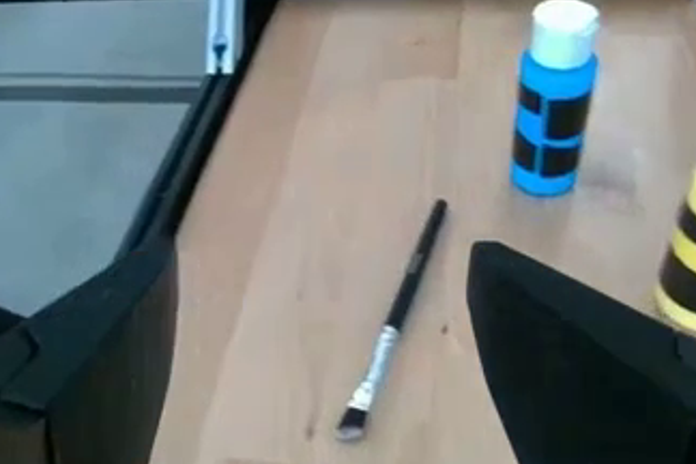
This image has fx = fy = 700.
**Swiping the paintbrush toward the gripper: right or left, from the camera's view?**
Left.

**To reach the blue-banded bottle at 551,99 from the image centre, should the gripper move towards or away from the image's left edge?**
Away from.

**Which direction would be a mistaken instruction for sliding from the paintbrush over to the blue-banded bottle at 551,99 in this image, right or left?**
Left.

